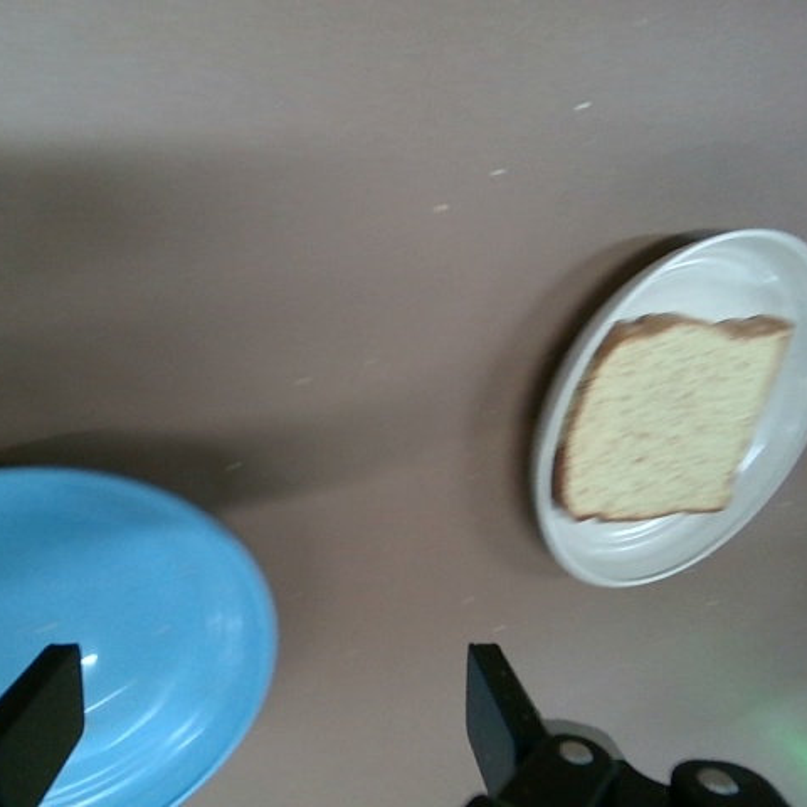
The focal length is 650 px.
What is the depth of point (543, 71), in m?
0.256
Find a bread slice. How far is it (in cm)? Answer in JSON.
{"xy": [673, 390], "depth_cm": 32.7}
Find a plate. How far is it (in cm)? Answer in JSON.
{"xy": [743, 273], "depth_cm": 32.4}
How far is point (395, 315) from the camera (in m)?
0.272
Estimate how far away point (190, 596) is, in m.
0.273
